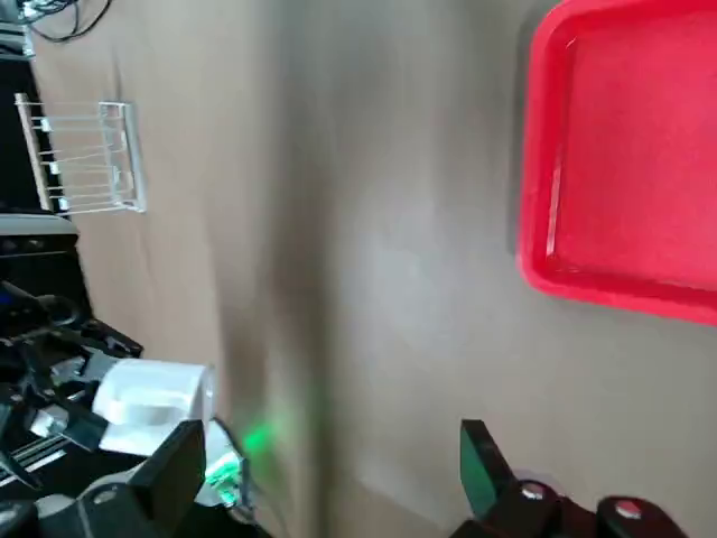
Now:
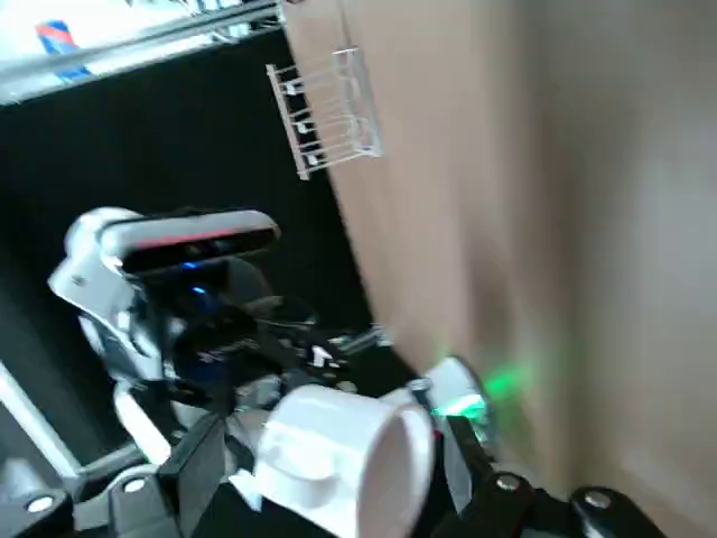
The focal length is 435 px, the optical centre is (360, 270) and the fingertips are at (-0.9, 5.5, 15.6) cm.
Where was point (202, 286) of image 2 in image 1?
[9, 278]
